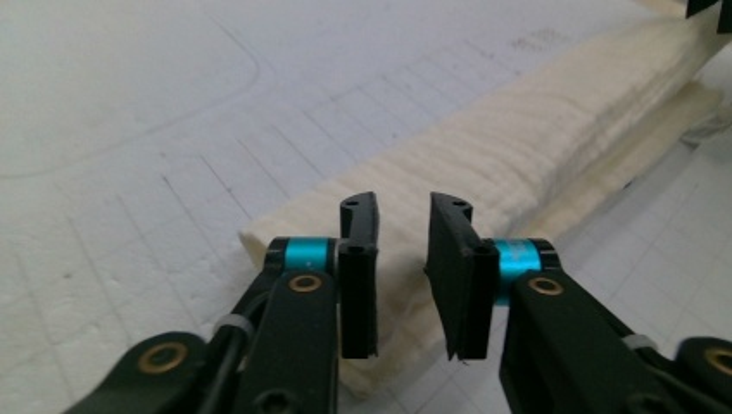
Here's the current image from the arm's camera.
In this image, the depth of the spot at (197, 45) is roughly 23.2 centimetres.
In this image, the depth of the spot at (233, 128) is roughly 19.3 centimetres.
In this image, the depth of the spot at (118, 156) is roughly 17.5 centimetres.
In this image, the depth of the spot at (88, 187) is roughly 16.3 centimetres.
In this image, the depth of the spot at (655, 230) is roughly 18.3 centimetres.
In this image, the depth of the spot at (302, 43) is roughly 24.4 centimetres.
